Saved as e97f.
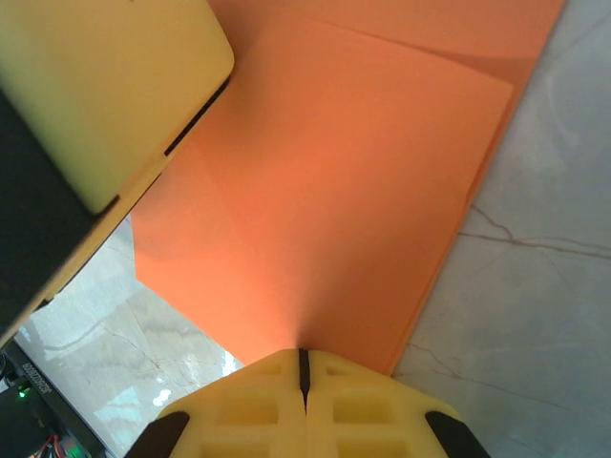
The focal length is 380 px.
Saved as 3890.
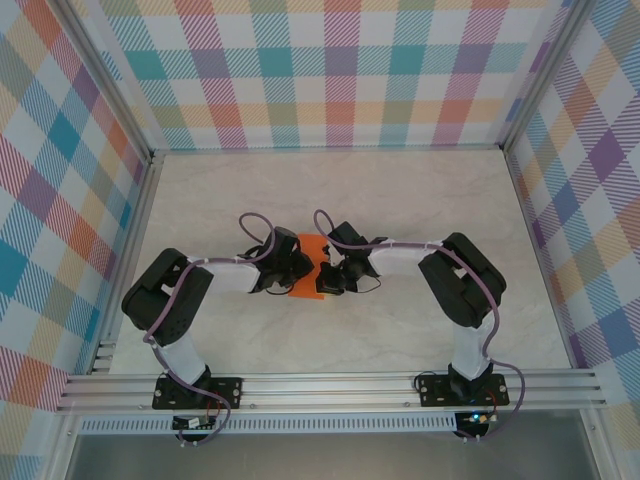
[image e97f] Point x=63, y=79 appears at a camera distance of 3.9 cm.
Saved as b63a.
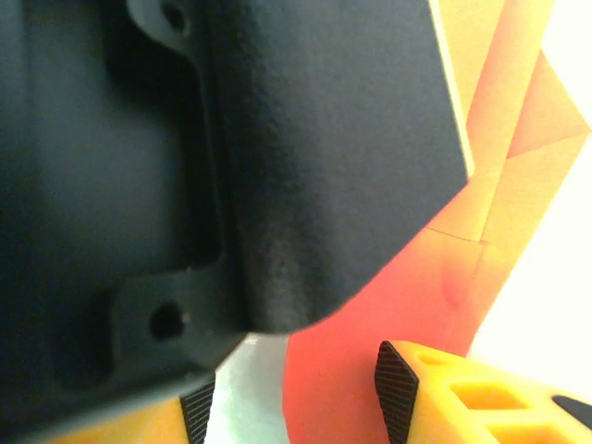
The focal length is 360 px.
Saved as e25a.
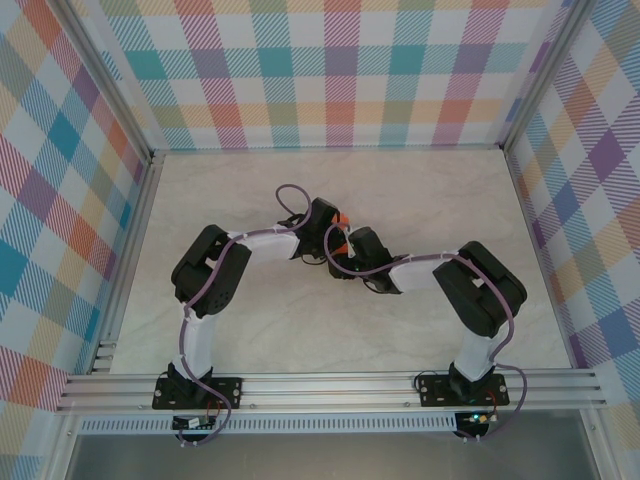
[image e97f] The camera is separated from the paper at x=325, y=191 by 7.2 cm.
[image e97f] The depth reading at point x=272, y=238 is 8.5 cm.
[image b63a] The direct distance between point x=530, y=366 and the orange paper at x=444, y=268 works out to 3.0 cm.
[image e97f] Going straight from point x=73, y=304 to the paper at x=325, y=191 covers 18.6 cm.
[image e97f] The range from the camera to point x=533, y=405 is 6.2 cm.
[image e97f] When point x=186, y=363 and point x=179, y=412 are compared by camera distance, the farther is point x=186, y=363.
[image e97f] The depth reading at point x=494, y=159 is 5.2 cm.
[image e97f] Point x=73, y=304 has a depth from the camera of 20.0 cm.
